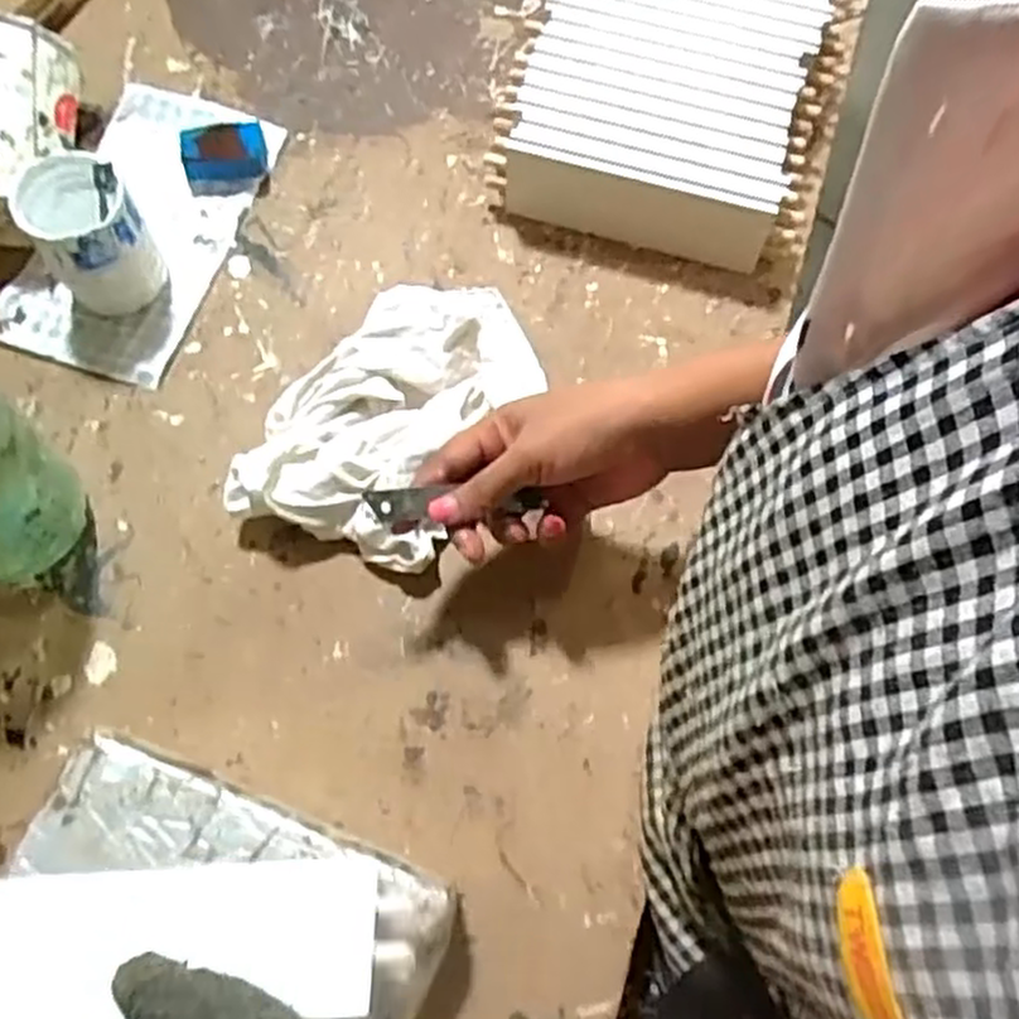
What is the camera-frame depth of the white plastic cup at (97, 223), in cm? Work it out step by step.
Opposite edges: (41, 157), (135, 313)
True size across the view ≈ 11.6 cm
Size in the image = sqrt((135 - 41)^2 + (313 - 157)^2) = 182 px
Focal length ≈ 890 px
Depth = focal length * true size / size in the image = 890 * 11.6 / 182 = 56.7 cm
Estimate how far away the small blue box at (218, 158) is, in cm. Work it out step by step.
Opposite edges: (180, 156), (268, 156)
True size across the view ≈ 6.3 cm
Size in the image = 268 - 180 = 88 px
Depth = focal length * true size / size in the image = 890 * 6.3 / 88 = 63.7 cm
